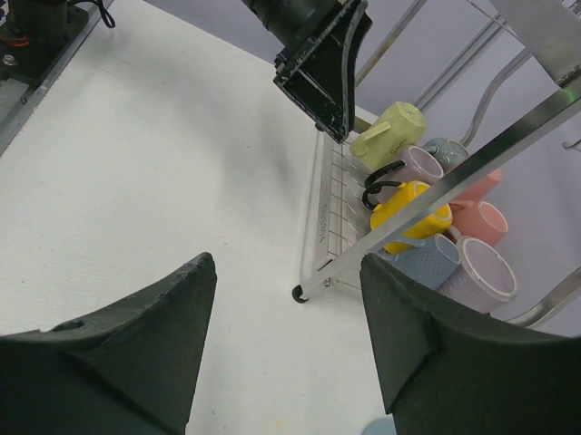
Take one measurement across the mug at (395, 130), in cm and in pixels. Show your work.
Physical size: about 12.5 cm
Opposite edges: (362, 163), (417, 109)
Apparent size = sqrt((417 - 362)^2 + (163 - 109)^2) = 77 px
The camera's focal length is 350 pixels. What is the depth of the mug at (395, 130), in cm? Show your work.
Depth = focal length * physical size / apparent size = 350 * 12.5 / 77 = 56.8 cm
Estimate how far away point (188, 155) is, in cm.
49.7
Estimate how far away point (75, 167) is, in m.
0.403
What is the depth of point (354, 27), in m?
0.296
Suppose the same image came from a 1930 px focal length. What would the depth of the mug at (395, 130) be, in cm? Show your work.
Depth = focal length * physical size / apparent size = 1930 * 12.5 / 77 = 313.3 cm
